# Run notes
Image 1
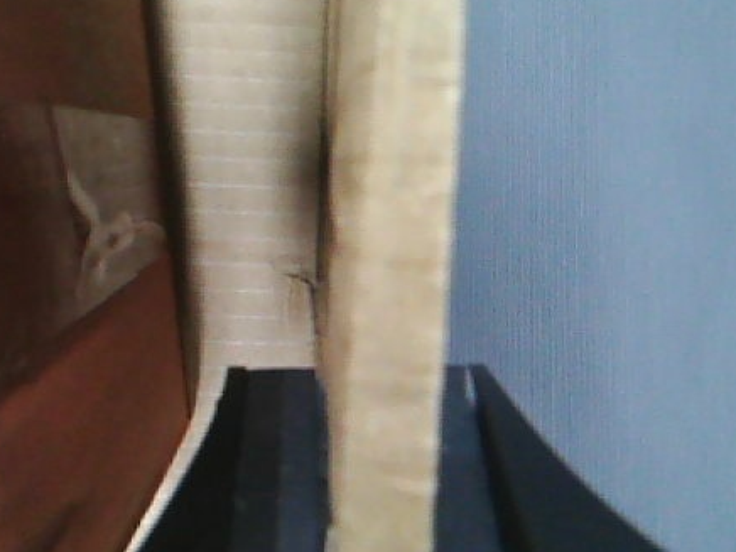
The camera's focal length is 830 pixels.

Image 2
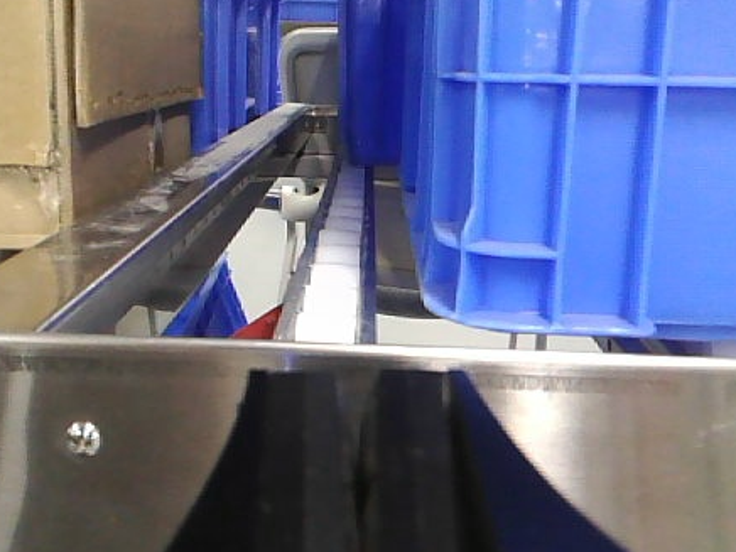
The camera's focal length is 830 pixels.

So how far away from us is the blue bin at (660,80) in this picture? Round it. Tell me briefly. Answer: The camera is 10 inches from the blue bin at (660,80).
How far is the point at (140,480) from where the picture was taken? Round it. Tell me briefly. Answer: About 8 inches from the camera.
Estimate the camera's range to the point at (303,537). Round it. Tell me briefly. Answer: 3 inches from the camera.
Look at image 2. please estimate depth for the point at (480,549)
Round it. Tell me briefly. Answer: Looks like 3 inches.
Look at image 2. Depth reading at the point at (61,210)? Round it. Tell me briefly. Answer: 14 inches.
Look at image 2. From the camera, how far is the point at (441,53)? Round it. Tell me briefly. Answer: It's 11 inches away.
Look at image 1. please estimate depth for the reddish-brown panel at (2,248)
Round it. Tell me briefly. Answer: It's roughly 4 inches from the lens.
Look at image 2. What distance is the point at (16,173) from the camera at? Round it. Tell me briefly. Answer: Roughly 14 inches from the viewpoint.
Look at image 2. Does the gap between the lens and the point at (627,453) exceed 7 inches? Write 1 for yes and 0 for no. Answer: 1
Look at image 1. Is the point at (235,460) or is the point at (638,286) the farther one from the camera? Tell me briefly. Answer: The point at (638,286) is deeper.
